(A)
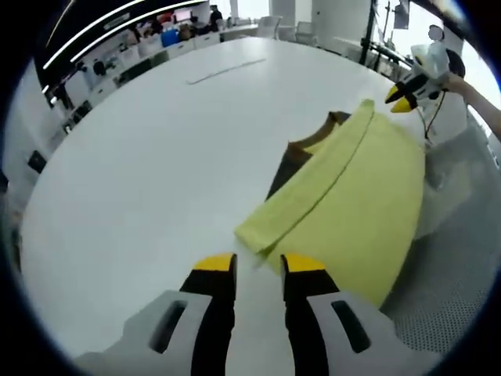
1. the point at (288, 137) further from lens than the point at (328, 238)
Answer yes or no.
Yes
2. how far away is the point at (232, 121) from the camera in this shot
26.3 cm
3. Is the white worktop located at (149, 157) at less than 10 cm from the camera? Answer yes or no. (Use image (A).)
No
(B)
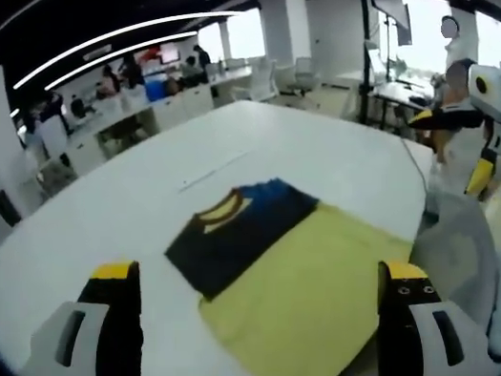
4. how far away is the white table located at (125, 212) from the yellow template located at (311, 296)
54.2 cm
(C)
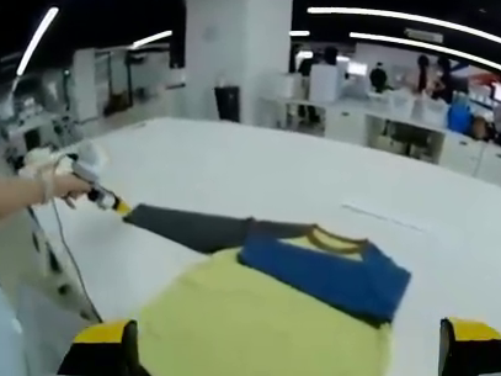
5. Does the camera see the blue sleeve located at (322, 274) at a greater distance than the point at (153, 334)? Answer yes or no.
Yes
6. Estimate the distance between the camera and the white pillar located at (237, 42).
273.2 cm
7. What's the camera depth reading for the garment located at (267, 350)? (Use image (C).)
30.1 cm
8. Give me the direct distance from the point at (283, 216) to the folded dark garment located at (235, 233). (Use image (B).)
11.0 cm
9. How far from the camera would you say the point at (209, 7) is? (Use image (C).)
275.6 cm
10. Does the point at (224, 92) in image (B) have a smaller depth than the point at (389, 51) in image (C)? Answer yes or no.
Yes
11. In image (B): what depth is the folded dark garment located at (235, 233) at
41.9 cm
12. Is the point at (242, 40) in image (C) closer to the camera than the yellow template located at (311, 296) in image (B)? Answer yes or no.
No
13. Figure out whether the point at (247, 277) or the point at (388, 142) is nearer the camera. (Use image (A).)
The point at (247, 277)
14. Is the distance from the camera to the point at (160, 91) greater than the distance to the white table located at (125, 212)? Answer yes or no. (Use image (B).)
Yes
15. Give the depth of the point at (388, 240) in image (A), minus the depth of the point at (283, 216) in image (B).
-29.2 cm
